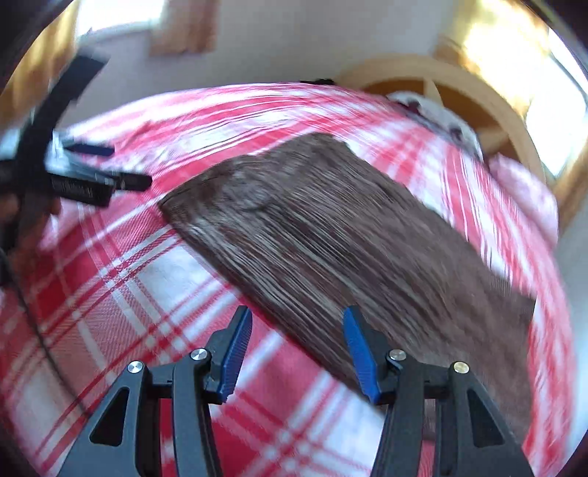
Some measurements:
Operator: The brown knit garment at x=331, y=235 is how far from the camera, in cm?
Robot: 18.3 cm
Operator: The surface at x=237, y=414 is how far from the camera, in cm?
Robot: 9.8 cm
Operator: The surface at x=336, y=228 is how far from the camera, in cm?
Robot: 18.9 cm
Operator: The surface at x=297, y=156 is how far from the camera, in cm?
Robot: 22.9 cm
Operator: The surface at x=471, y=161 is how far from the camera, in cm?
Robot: 81.7 cm
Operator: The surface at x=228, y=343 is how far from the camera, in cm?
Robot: 8.2 cm
